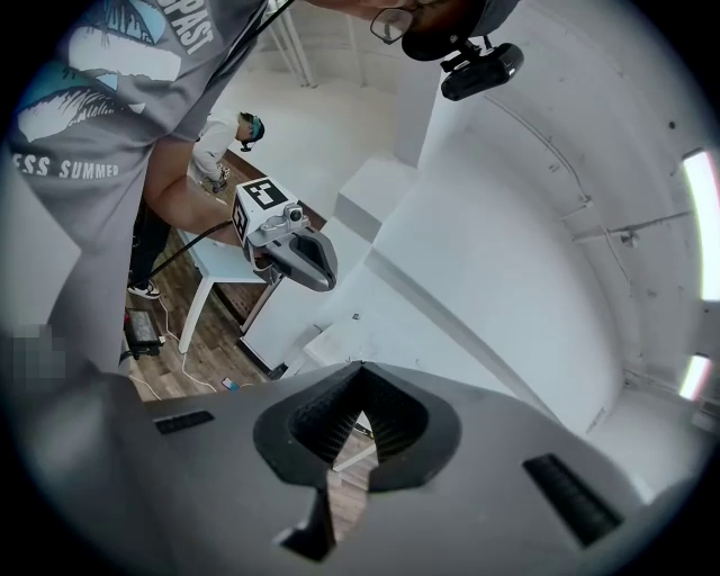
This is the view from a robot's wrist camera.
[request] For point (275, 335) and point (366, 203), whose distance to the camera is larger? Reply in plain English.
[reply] Point (275, 335), by depth.
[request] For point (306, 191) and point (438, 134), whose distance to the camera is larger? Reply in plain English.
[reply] Point (306, 191), by depth.
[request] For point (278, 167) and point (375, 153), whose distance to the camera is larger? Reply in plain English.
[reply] Point (278, 167), by depth.
